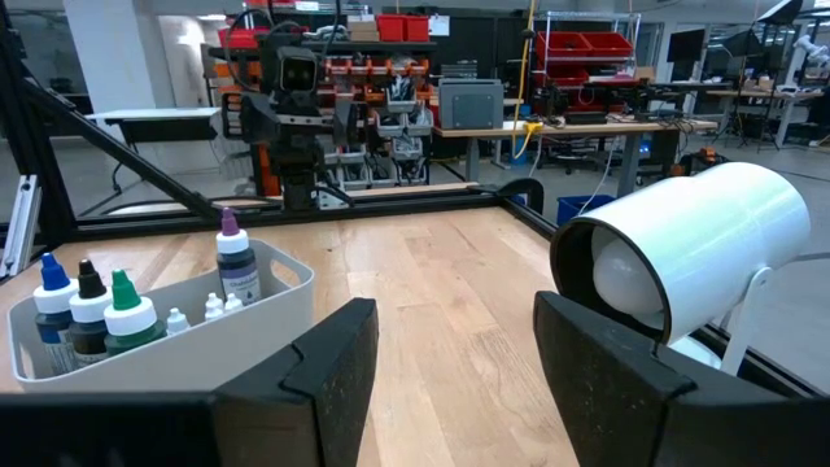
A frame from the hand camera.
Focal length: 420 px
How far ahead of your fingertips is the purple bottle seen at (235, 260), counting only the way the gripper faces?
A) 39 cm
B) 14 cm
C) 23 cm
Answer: C)
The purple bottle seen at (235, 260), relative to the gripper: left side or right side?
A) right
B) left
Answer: B)
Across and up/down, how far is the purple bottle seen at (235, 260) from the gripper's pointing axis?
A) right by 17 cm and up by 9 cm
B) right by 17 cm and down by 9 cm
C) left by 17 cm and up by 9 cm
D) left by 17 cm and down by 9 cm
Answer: D)
